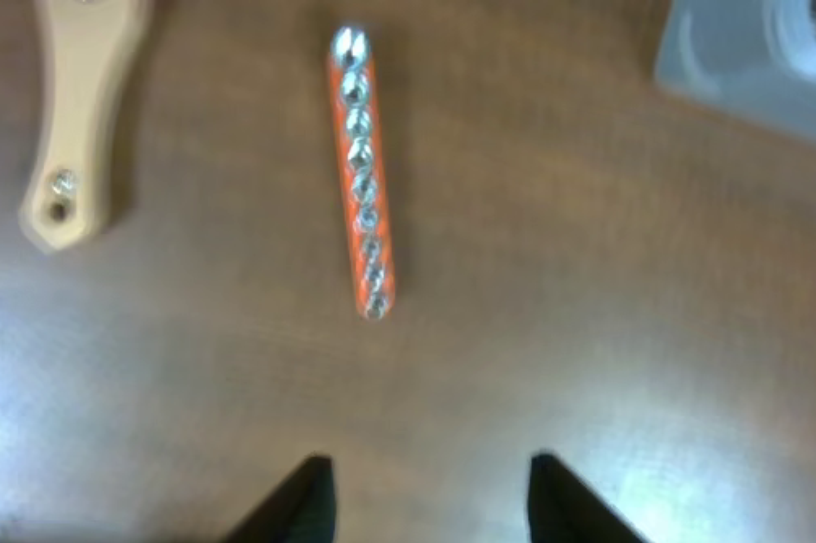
fingers to the pale wooden handle at x=93, y=30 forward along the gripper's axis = 15.9 centimeters.
L/R offset from the jaws to the pale wooden handle at x=93, y=30 = 13.4 centimeters to the left.
vertical aim offset for the pale wooden handle at x=93, y=30, gripper frame = 7.5 centimeters up.
